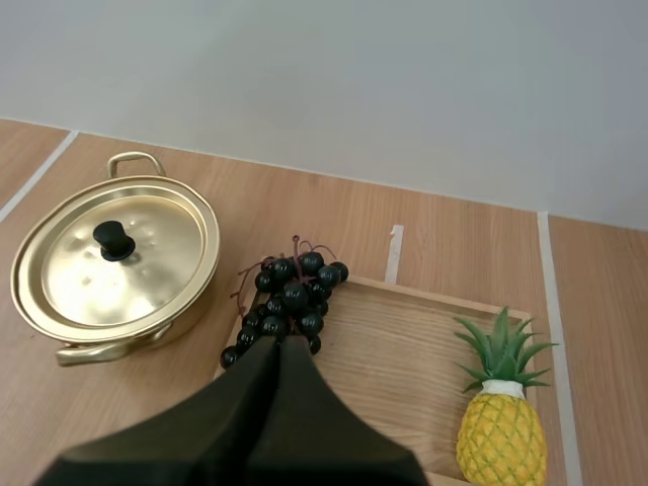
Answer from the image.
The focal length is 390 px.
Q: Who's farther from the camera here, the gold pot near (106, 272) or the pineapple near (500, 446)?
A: The gold pot, by depth.
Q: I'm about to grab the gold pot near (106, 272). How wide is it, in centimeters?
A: Something like 16.4 cm.
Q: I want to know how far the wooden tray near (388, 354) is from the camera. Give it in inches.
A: Close to 13.9 in.
